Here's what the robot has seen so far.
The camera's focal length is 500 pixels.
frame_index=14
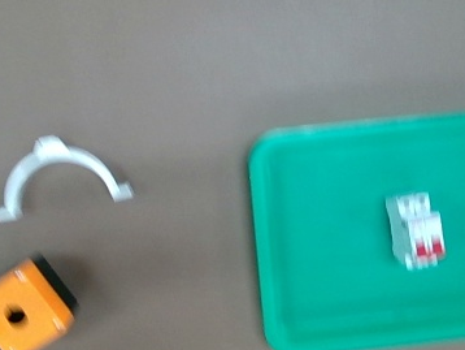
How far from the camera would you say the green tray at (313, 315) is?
Depth: 60.4cm.

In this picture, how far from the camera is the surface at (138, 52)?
55.3cm, roughly.

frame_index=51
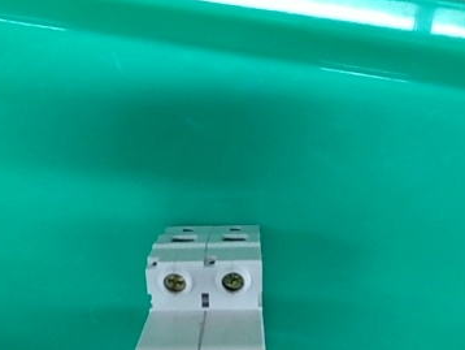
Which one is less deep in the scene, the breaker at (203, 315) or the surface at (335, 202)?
Going with the breaker at (203, 315).

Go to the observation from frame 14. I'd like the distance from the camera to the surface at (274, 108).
Close to 56.7cm.

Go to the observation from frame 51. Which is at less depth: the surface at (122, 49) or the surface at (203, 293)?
The surface at (203, 293), by the look of it.

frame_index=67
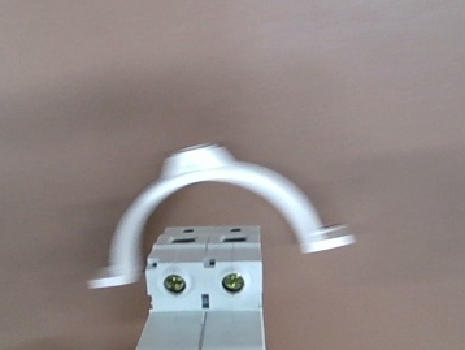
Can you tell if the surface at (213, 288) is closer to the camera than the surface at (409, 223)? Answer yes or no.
Yes.

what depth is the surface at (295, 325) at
Maybe 32.5cm.

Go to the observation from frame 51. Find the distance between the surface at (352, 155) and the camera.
The depth is 18.5cm.

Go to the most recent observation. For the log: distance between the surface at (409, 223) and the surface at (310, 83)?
Approximately 10.4cm.

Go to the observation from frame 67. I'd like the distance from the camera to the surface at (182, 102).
It's 29.2cm away.

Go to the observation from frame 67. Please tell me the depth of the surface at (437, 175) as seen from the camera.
Around 29.6cm.

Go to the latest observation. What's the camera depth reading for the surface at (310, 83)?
Maybe 28.7cm.

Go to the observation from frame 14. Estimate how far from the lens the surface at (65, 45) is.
Around 54.9cm.

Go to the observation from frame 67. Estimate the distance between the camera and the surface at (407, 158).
Somewhere near 29.5cm.

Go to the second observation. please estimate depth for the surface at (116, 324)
It's roughly 20.6cm from the lens.

